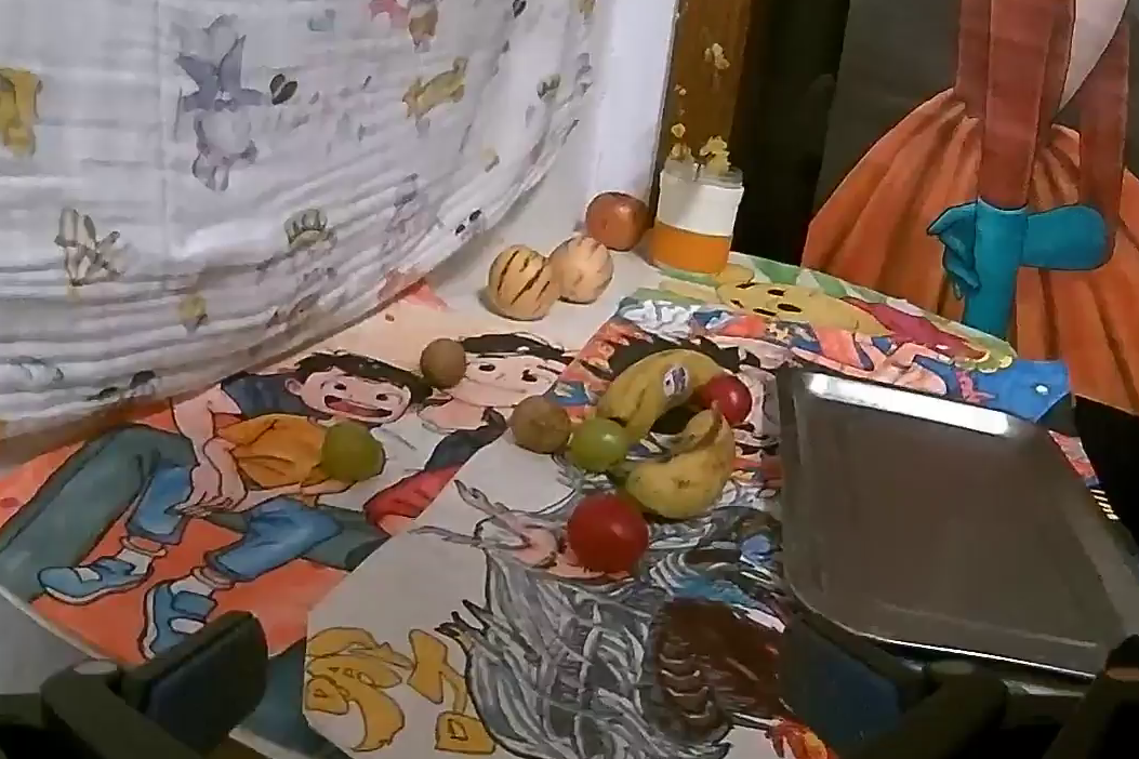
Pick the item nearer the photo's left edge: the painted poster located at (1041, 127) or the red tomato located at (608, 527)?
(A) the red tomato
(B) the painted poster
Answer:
(A)
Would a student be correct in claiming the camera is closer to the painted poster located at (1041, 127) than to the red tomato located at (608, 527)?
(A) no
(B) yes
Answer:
(A)
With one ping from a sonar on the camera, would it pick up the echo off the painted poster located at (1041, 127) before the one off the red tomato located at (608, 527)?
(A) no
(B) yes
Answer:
(A)
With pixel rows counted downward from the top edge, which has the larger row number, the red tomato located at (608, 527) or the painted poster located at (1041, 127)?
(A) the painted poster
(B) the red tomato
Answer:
(B)
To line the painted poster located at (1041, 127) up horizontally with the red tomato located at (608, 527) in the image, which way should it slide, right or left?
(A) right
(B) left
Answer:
(B)
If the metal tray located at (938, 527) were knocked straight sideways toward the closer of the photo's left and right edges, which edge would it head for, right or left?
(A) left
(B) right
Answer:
(B)
